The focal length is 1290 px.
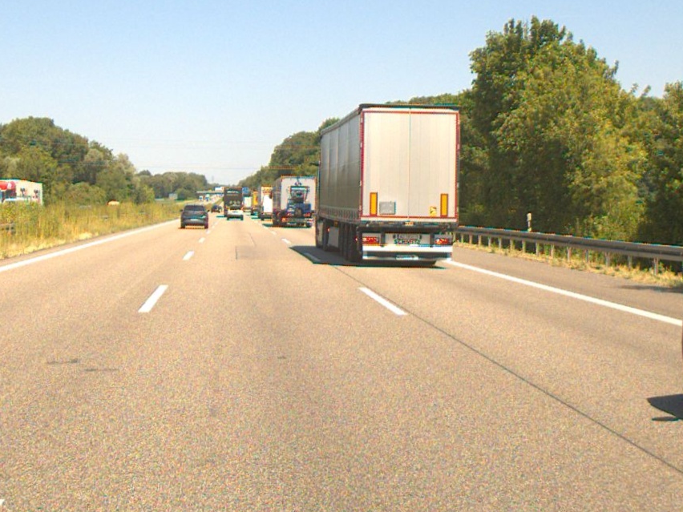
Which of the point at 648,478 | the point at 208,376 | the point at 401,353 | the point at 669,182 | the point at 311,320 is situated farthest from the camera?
the point at 669,182

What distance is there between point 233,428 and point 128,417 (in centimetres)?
84

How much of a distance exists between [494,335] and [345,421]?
6.83 metres

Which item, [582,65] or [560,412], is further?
[582,65]

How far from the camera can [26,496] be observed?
6702 millimetres

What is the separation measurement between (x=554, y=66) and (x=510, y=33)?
4902 mm

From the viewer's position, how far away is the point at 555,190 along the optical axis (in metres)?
51.8

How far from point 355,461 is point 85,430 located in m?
1.96

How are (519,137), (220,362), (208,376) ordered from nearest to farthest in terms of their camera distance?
(208,376)
(220,362)
(519,137)

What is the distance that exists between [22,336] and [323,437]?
22.9 feet

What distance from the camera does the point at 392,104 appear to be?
1261 inches

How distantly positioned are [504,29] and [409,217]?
32.4 meters

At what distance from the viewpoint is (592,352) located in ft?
46.4

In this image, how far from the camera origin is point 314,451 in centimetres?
815

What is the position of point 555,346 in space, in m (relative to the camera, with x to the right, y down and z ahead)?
(2.37, 0.96, 14.61)

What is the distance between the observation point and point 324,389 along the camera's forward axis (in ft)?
35.4

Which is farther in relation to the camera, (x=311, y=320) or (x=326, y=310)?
(x=326, y=310)

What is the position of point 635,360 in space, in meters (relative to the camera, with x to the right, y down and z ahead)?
(3.00, 1.01, 13.50)

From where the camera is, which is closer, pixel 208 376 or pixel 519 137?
pixel 208 376

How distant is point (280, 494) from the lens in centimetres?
699

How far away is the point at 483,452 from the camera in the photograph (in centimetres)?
824

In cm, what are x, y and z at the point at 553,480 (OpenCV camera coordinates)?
(120, 121, 749)

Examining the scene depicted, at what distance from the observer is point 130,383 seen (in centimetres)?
1097
